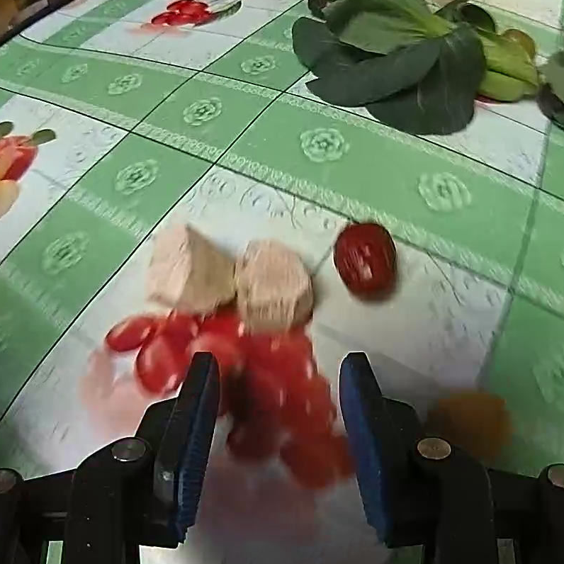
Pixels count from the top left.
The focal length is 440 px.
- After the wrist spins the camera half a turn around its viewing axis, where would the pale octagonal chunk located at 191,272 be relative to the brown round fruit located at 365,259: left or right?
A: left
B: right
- B
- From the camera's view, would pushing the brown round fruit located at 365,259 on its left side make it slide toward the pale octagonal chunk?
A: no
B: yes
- A
